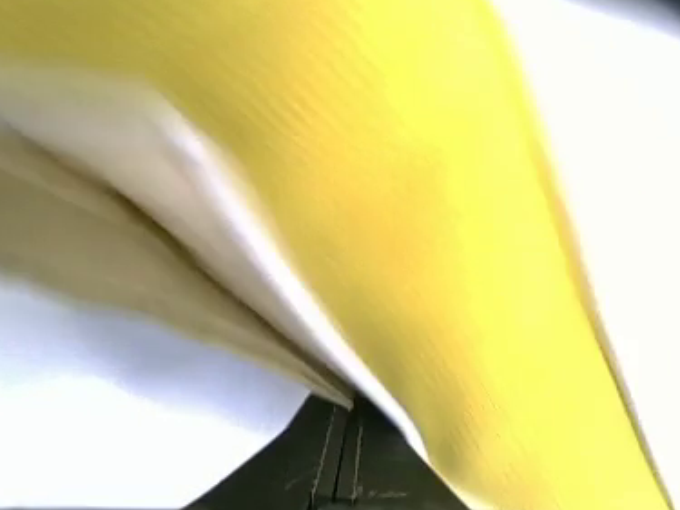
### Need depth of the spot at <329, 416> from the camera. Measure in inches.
5 in

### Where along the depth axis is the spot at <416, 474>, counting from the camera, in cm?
9 cm

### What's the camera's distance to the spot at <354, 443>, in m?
0.10 m

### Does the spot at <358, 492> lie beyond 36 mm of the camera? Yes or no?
yes

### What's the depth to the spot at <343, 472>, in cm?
9 cm

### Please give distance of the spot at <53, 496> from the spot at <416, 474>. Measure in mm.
147 mm

